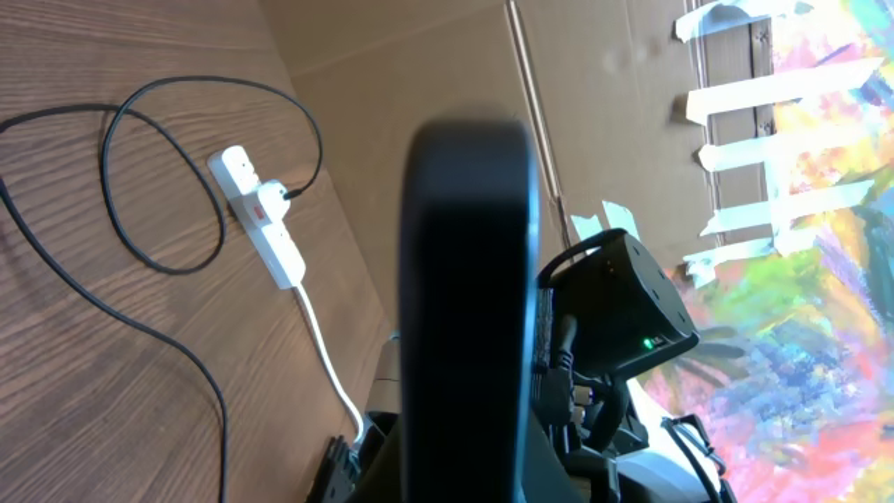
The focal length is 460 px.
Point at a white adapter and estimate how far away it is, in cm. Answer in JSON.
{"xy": [259, 204], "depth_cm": 57.7}
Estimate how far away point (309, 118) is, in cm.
90.4
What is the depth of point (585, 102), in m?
0.872
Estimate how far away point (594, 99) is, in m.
0.869
